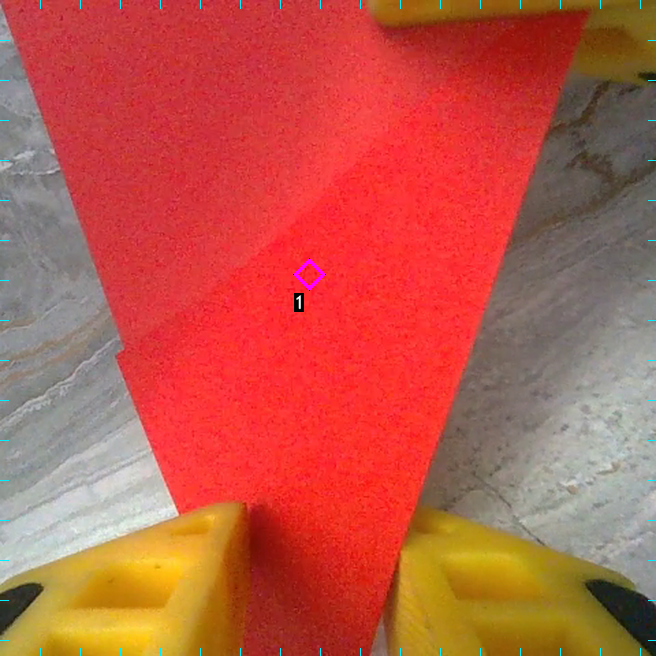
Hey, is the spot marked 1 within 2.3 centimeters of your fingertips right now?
No

